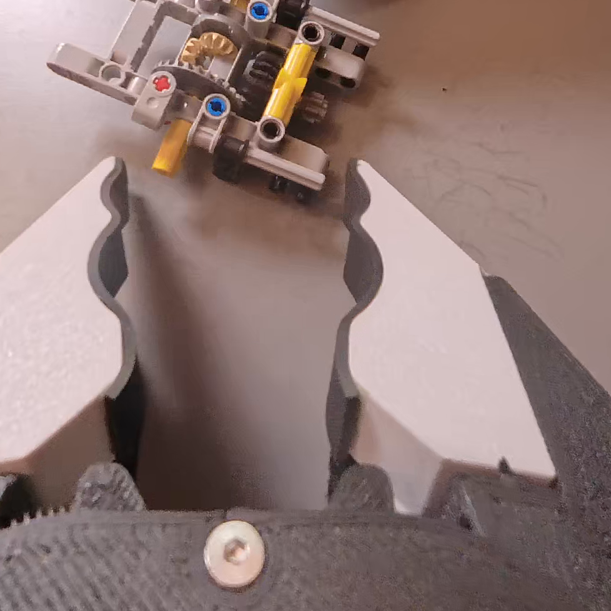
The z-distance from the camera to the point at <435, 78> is 163mm.
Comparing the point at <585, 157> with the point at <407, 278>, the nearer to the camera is the point at <407, 278>.
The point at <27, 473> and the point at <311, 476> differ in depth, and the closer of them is the point at <27, 473>.
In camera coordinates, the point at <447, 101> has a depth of 162mm.
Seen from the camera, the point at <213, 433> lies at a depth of 143mm.
